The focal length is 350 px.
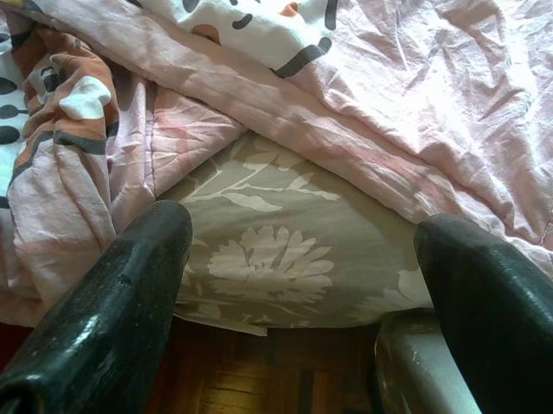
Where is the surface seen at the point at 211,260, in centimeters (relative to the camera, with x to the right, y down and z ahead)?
(-5.7, 4.6, 29.7)

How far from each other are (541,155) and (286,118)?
18.6cm

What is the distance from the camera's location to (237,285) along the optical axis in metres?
0.307

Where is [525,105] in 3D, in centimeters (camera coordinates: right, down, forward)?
(18.5, -7.5, 25.4)

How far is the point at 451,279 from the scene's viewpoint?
0.263ft

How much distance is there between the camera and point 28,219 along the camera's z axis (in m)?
0.243

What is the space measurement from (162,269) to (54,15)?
0.314m

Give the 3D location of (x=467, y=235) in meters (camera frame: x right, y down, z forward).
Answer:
(0.044, 0.007, 0.079)

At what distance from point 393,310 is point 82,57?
13.06 inches

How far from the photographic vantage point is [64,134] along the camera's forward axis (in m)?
0.242

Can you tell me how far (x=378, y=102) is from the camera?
27.0cm

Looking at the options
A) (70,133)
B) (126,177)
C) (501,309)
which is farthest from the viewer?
(126,177)

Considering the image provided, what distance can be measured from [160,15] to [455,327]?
0.309 meters

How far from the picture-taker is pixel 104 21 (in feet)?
0.933

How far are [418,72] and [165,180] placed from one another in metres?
0.225

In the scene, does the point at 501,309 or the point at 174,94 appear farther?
the point at 174,94

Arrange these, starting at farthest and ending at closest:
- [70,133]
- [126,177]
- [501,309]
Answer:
[126,177], [70,133], [501,309]

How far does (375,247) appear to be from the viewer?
27.1 centimetres

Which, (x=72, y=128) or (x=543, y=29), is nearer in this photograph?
(x=72, y=128)

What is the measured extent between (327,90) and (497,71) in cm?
13.8

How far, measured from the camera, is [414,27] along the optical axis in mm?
292

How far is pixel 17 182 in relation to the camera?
24.6 centimetres

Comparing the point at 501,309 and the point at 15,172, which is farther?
the point at 15,172
